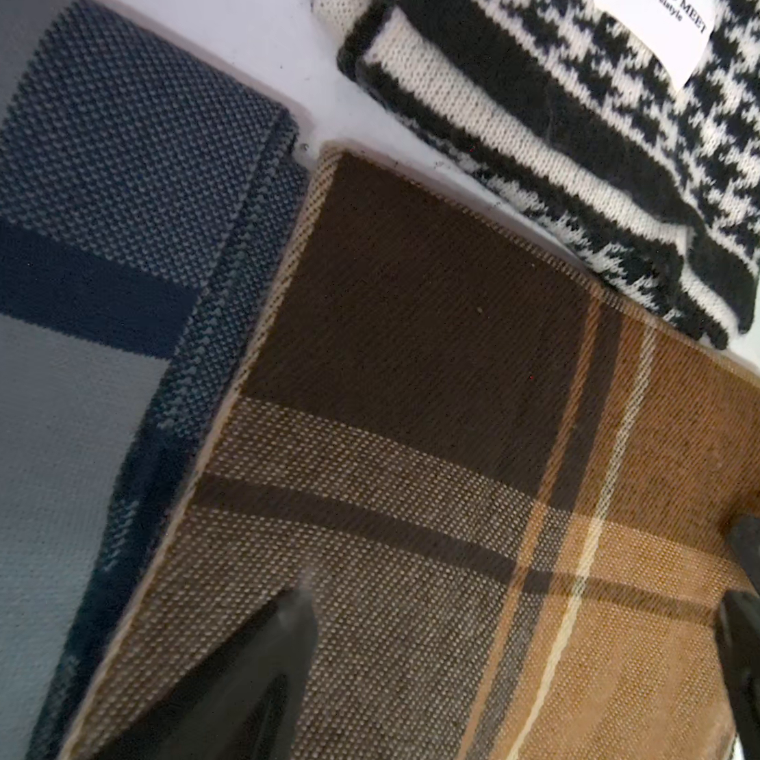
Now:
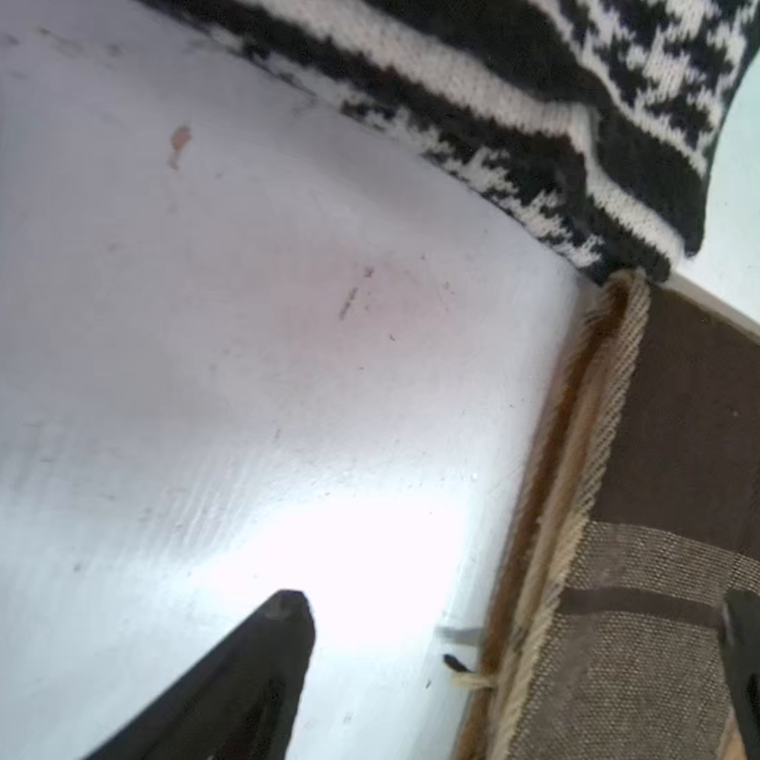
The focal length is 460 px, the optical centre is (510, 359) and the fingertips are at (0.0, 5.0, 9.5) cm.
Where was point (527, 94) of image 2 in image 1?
[652, 217]
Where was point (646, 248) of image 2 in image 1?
[713, 323]
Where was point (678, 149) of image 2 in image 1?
[740, 258]
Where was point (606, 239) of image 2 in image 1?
[686, 313]
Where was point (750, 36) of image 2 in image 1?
out of view
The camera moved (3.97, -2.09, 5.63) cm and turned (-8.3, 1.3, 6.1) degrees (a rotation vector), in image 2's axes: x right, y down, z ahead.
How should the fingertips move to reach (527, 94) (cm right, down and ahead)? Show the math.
Same point in image 1: (652, 217)
Lens distortion: small
With the camera's turn undone = (652, 217) rotated by (8.3, -1.3, -6.1) degrees = (628, 126)
Disparity in x = 628 - 527 = 101 px
Pixels from centre = 628 - 510 = 118 px
Depth = (focal length * move right - pixels from centre * move ahead) / disparity = (460 * 3.97 - 118 * 5.63) / 101 = (1826.2 - 664.34) / 101 = 1161.86 / 101 = 11.5 cm
Right of the camera: about 0.4 cm
Down from the camera: about -6.2 cm
From the fingertips = (right, down, depth) - fingertips = (0.4, -6.2, 11.5) - (0.0, 5.0, 9.5) = (0.4, -11.2, 2.0) cm
Would closing now pinch that exact spot? no
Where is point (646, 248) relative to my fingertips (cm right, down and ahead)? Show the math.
Same point in image 1: (713, 323)
Lens distortion: small
With the camera's turn undone = (713, 323) rotated by (8.3, -1.3, -6.1) degrees = (697, 234)
Disparity in x = 697 - 646 = 51 px
Pixels from centre = 697 - 510 = 187 px
Depth = (focal length * move right - pixels from centre * move ahead) / disparity = (460 * 3.97 - 187 * 5.63) / 51 = (1826.2 - 1052.81) / 51 = 773.39 / 51 = 15.2 cm
Right of the camera: about 4.5 cm
Down from the camera: about -3.4 cm
From the fingertips = (right, down, depth) - fingertips = (4.5, -3.4, 15.2) - (0.0, 5.0, 9.5) = (4.5, -8.4, 5.7) cm
Would closing now pinch that exact spot? no
